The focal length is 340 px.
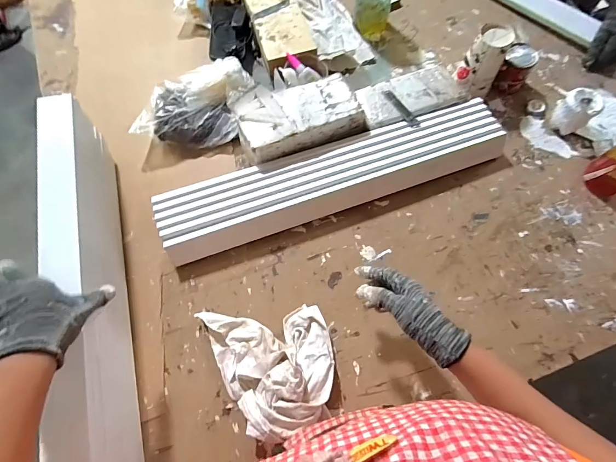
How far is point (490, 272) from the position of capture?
0.60 meters

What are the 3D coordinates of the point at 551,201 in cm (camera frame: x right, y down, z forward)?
(46.8, -5.6, 64.8)

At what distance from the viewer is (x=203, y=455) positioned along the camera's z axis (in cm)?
49.7

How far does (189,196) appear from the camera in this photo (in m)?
0.61

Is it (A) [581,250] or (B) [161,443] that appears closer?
(B) [161,443]

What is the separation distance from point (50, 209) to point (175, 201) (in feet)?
0.59

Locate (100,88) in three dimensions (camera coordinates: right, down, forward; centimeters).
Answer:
(-46.6, -31.9, 75.9)

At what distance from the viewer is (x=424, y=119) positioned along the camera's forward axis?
25.80 inches

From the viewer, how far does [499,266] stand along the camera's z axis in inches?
23.65

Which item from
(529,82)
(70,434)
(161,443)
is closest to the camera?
(70,434)

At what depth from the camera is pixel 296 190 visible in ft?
2.12

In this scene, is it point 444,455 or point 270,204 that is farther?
point 270,204

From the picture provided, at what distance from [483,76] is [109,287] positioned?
2.526ft

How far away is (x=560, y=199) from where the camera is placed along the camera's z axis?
0.65 meters

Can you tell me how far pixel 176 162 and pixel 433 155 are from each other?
51.3 centimetres

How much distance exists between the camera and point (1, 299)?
35.2 cm

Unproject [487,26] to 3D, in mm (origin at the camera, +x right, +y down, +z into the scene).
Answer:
(344, -391, 646)

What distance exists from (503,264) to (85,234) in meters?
0.68

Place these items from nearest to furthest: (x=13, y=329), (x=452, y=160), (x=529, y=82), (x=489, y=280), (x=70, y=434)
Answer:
(x=13, y=329), (x=70, y=434), (x=489, y=280), (x=452, y=160), (x=529, y=82)

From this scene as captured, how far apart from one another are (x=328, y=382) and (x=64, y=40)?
0.96m

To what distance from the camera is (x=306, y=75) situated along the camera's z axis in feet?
2.32

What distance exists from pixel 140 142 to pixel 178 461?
1.931 ft

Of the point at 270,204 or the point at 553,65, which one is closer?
the point at 270,204
